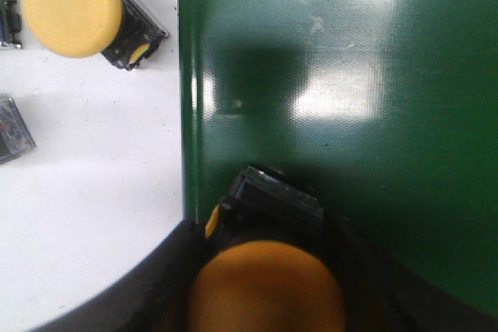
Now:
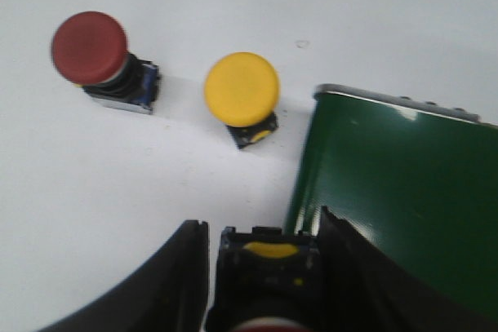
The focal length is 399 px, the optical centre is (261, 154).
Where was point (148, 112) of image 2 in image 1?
[16, 47]
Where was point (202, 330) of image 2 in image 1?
hidden
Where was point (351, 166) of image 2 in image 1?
[234, 77]
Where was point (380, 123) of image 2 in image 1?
[258, 12]
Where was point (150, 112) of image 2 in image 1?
[18, 45]
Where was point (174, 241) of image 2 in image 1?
on the gripper
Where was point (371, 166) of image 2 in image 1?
[257, 71]
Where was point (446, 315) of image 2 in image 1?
on the gripper
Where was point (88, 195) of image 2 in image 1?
out of view
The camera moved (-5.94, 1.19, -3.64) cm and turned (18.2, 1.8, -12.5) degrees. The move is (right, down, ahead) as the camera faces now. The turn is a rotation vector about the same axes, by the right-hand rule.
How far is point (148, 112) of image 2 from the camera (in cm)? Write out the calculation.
Match in image 1: (16, 47)
Lens distortion: small
Corrected for the turn = (16, 47) rotated by (-18.2, -1.8, 12.5) degrees = (27, 125)
Shift in x = 27 - 148 = -121 px
Pixels from centre = 27 - 261 = -234 px
Depth = (focal length · move right - pixels from centre · move ahead) / shift = (399 · (-5.94) - (-234) · (-3.64)) / (-121) = (-2370.06 - 851.76) / (-121) = -3221.82 / (-121) = 26.6 cm
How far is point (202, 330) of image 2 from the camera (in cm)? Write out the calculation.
Match in image 1: hidden, so can't triangulate
Depth by eye ≈ 23.8 cm
